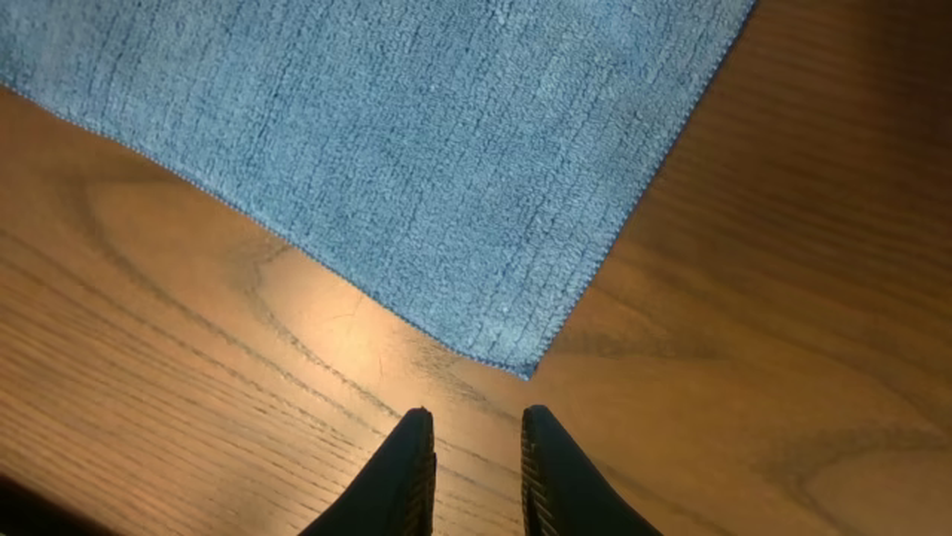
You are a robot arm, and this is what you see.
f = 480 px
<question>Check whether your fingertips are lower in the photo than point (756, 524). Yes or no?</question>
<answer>no</answer>
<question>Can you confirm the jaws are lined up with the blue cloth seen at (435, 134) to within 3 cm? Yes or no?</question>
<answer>no</answer>
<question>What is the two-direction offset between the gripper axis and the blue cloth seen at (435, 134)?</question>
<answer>left: 15 mm, up: 39 mm</answer>
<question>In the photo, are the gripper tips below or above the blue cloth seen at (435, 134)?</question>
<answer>below</answer>
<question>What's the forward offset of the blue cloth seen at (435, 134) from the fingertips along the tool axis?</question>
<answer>124 mm</answer>
